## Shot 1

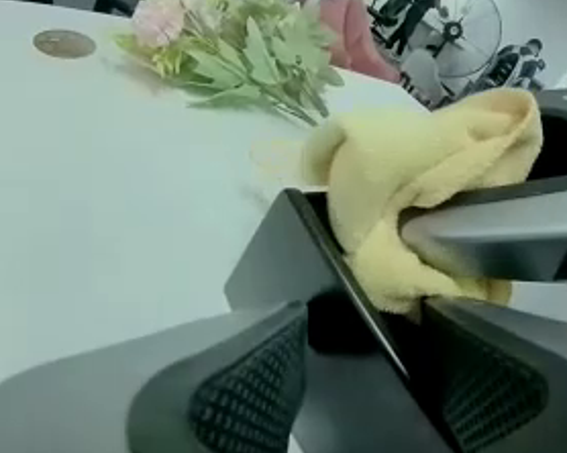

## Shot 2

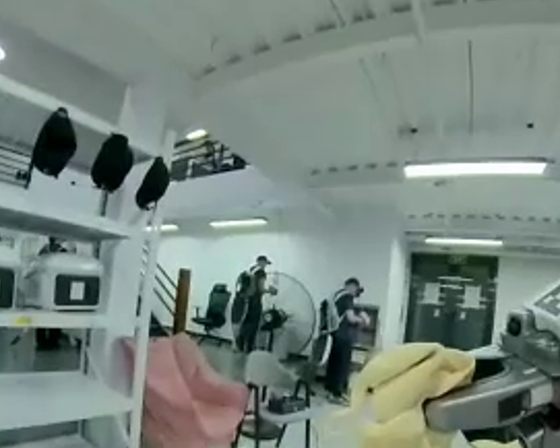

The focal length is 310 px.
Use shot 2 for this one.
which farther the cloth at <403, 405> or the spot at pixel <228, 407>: the spot at pixel <228, 407>
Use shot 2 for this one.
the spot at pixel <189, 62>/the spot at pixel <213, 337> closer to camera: the spot at pixel <189, 62>
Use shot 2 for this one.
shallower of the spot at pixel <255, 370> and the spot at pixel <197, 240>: the spot at pixel <255, 370>
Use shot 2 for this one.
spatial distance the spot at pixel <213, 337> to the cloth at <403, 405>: 212.0 inches
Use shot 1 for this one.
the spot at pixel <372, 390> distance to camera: 4.0 inches
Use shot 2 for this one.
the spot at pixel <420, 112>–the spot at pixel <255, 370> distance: 101.0 inches
